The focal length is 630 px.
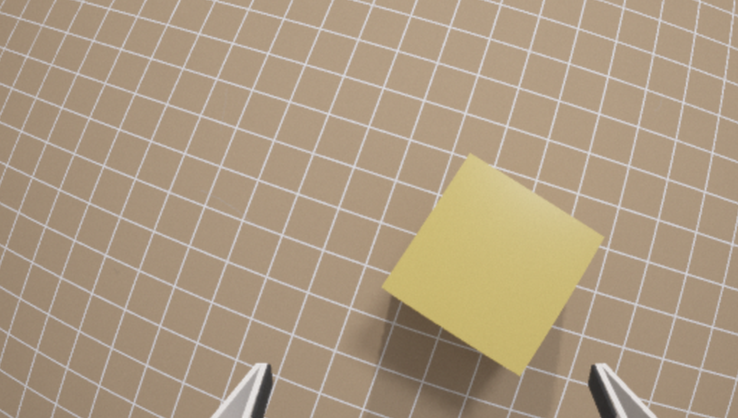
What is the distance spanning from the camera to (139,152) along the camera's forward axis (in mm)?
288

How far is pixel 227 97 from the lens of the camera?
0.288m

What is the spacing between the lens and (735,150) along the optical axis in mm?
260

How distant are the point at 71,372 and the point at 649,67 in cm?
30.8

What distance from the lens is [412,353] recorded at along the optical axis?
0.260 meters

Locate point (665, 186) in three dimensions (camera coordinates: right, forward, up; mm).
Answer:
(132, 261, 8)

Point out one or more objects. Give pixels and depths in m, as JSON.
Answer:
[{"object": "block", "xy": [493, 264], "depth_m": 0.209}]

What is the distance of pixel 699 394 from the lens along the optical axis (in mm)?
243

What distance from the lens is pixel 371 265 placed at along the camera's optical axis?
268 millimetres

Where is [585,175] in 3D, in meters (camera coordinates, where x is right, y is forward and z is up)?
(0.095, 0.266, 0.014)

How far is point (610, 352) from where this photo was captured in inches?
9.89

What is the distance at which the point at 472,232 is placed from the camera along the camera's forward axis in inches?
8.31
